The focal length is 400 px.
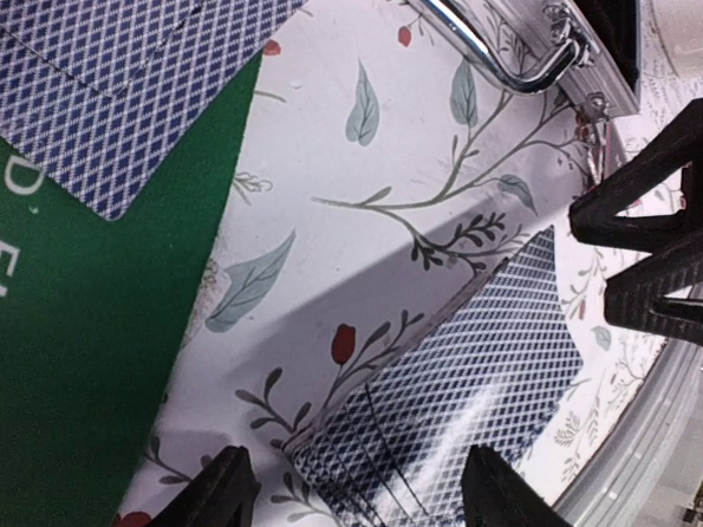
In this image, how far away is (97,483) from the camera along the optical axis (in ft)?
0.244

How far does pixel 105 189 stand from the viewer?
6.8 centimetres

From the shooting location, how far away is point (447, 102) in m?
0.128

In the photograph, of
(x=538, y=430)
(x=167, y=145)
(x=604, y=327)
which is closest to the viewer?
(x=167, y=145)

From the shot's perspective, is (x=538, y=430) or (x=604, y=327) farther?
(x=604, y=327)

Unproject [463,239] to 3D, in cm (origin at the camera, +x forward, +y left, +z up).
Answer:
(13.2, -3.8, 0.8)

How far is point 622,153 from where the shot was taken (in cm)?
18.0

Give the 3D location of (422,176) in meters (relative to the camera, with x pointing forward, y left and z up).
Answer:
(0.123, -0.022, 0.027)

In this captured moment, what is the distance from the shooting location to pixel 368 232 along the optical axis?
0.371 feet

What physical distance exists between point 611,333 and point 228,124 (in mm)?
220

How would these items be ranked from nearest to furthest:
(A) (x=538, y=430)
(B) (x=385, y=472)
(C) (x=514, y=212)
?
(B) (x=385, y=472) < (A) (x=538, y=430) < (C) (x=514, y=212)

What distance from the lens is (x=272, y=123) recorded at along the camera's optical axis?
0.323ft

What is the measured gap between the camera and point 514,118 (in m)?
0.146

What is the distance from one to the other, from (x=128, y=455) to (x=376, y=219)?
92 millimetres

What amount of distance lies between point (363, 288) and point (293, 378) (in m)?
0.031

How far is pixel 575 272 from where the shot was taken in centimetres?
17.1

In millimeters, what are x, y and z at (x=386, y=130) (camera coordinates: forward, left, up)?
(116, -11, 40)

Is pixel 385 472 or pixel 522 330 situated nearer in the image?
pixel 385 472

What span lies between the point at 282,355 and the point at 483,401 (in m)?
0.062

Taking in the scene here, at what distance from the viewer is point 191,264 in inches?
3.42

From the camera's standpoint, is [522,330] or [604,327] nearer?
[522,330]

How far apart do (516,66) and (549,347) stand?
116 mm

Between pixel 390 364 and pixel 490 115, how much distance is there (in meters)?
0.098
